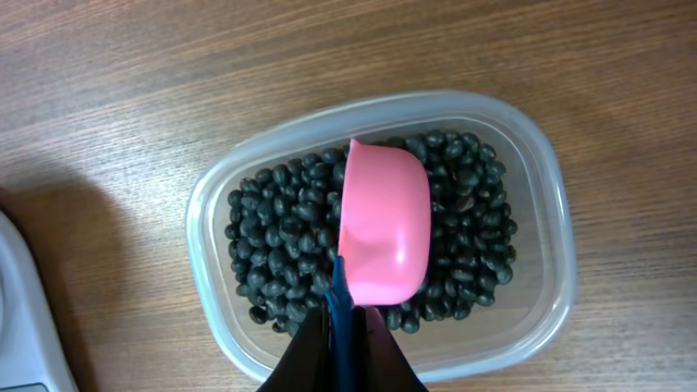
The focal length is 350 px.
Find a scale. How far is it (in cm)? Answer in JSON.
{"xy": [35, 371], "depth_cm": 25.1}
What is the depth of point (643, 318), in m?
0.20
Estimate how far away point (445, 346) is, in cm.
15.7
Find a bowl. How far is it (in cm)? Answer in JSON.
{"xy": [455, 348], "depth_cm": 15.5}
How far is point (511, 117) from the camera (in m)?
0.14
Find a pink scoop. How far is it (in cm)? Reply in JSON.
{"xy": [386, 203], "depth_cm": 13.4}
